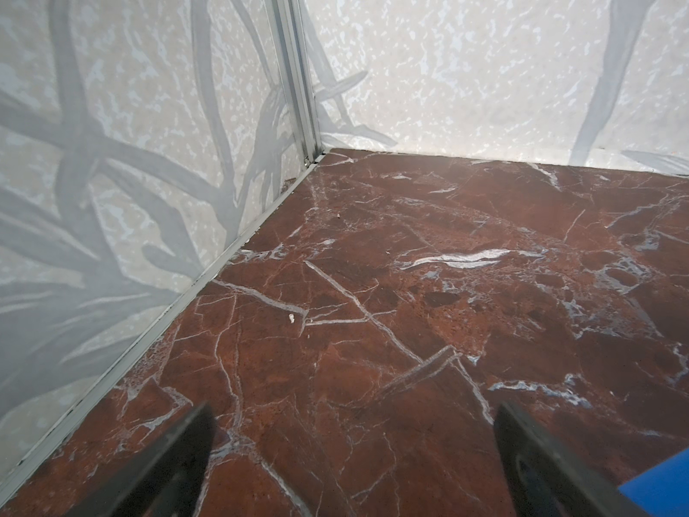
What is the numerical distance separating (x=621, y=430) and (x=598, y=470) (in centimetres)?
2.8

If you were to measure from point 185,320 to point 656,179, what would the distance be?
0.49 metres

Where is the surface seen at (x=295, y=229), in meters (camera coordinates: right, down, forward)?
(-0.053, -0.029, 0.316)

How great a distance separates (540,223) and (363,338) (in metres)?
0.21

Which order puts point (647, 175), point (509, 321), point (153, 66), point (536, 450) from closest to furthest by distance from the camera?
1. point (536, 450)
2. point (509, 321)
3. point (153, 66)
4. point (647, 175)

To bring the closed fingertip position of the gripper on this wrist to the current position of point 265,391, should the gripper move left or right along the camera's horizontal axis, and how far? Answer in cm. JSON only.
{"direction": "left", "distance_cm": 5.5}

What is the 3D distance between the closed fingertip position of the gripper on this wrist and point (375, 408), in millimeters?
93

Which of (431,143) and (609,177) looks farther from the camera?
(431,143)

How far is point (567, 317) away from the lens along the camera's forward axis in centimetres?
20.3

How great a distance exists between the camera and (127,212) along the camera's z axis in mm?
274

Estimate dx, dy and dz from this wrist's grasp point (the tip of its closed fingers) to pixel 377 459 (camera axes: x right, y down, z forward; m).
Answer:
(0.016, 0.053, 0.065)

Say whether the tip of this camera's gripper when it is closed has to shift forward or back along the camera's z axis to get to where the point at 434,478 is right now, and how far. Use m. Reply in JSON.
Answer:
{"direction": "forward", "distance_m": 0.056}

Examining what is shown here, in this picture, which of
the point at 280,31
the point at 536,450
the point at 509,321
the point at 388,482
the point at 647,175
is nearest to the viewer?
the point at 536,450

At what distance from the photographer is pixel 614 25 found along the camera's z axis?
28.3 centimetres

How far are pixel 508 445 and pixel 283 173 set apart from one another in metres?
0.45

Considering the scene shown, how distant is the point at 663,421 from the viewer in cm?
15.2

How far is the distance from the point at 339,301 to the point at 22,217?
9.23 inches

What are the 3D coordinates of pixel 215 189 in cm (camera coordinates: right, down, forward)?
(-15.6, -7.9, 35.8)

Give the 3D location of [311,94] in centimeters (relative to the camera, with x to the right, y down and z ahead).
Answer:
(-5.0, -23.5, 44.4)

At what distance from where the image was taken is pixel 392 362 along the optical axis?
0.20m

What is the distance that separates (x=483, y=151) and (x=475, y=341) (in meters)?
0.30

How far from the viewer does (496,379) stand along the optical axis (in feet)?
0.59

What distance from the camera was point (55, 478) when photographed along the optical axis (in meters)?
0.17

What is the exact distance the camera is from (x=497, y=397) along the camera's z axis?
17.3cm

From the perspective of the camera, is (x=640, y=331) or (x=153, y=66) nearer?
(x=640, y=331)

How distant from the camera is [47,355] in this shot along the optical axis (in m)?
0.24

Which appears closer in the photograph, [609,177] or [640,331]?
[640,331]
